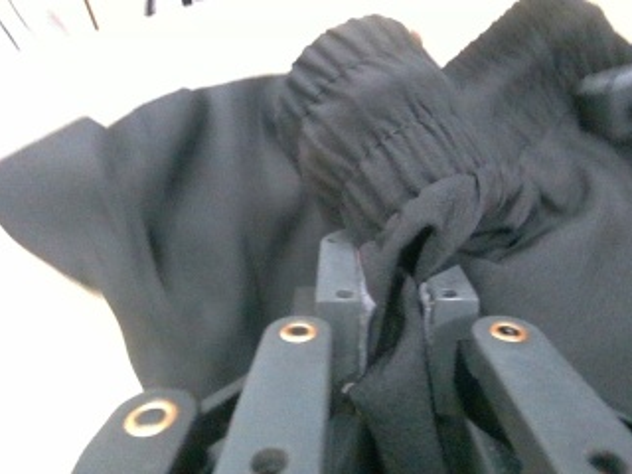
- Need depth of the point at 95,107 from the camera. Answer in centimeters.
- Depth: 25.9cm.
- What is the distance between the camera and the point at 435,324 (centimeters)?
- That's 7.9cm.
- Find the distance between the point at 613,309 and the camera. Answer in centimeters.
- About 12.4cm from the camera.
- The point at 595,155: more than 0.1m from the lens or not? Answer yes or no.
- yes
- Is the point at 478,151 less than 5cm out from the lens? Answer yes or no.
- no
